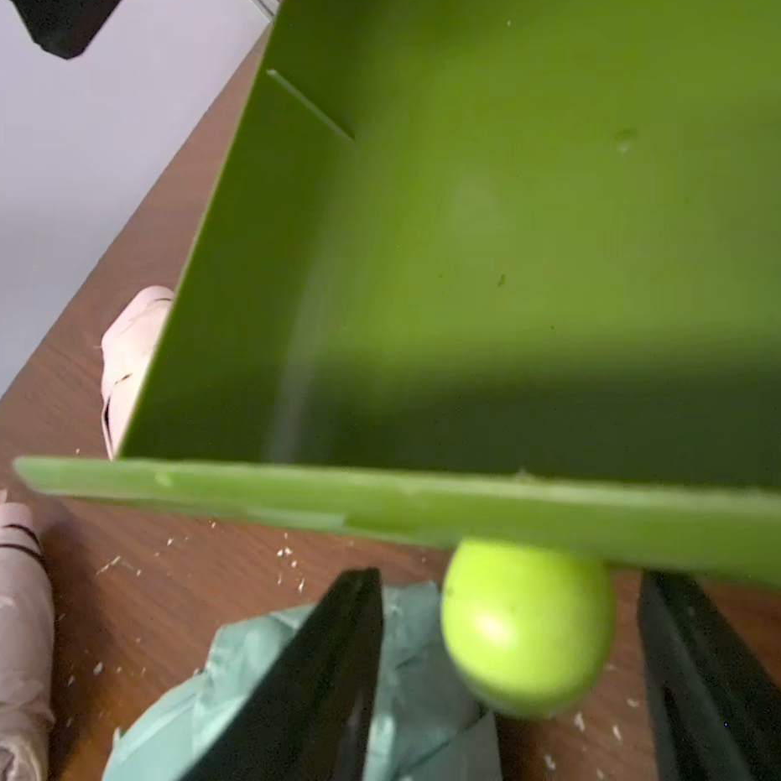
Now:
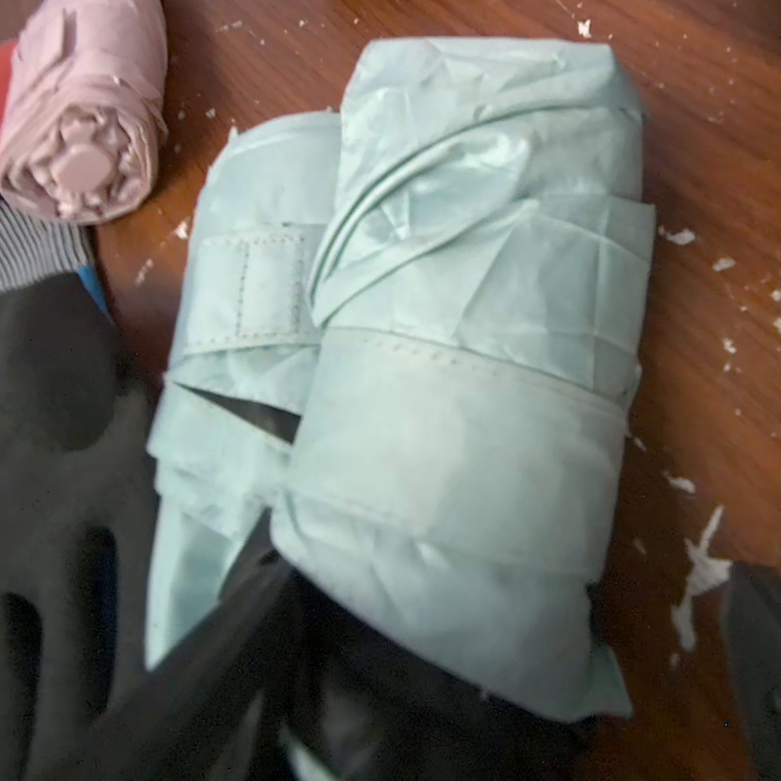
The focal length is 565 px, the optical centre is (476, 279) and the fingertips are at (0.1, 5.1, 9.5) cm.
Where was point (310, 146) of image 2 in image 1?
[177, 729]
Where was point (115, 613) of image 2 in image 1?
out of view
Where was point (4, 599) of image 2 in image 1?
out of view
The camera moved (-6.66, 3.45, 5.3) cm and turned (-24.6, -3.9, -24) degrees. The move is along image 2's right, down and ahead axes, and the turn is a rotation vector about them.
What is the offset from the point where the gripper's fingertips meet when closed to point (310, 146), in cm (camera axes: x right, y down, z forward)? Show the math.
In image 1: (177, 729)
Lens distortion: small, but non-square pixels can throw off triangulation
Depth by eye ≈ 15.6 cm
Right of the camera ≈ -4.6 cm
Down from the camera ≈ -3.4 cm
From the fingertips = (right, down, depth) − fingertips = (-4.6, -3.4, 15.6) − (0.1, 5.1, 9.5) = (-4.7, -8.5, 6.1) cm
Would closing now pinch that exact spot? no
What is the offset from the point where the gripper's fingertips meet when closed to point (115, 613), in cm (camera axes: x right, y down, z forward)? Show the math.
In image 1: out of view, so can't triangulate
Depth by eye ≈ 16.6 cm
Right of the camera ≈ -10.7 cm
Down from the camera ≈ 9.2 cm
From the fingertips = (right, down, depth) − fingertips = (-10.7, 9.2, 16.6) − (0.1, 5.1, 9.5) = (-10.8, 4.1, 7.1) cm
Would closing now pinch that exact spot? no
